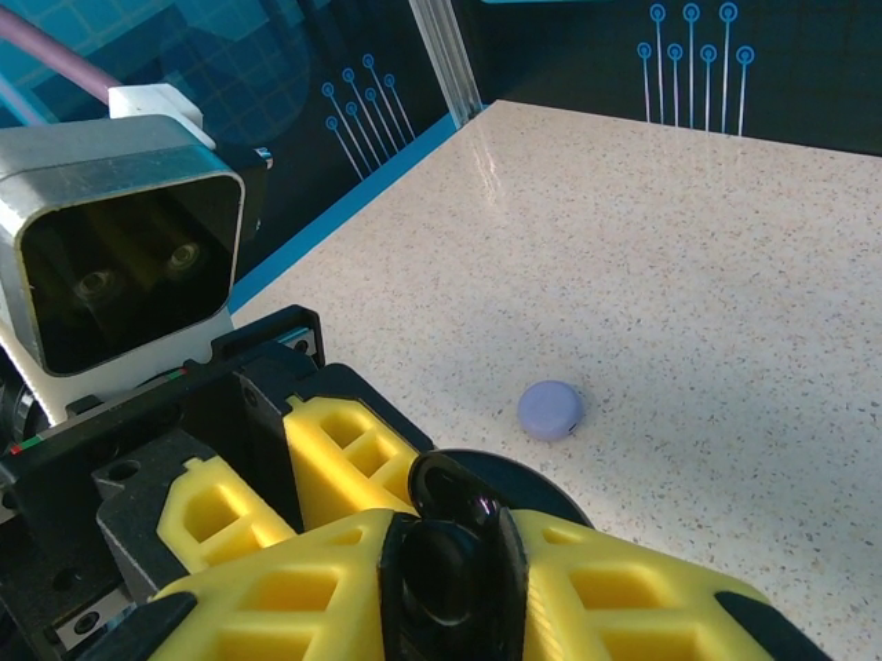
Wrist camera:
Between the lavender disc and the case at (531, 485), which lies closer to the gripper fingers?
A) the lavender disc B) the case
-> B
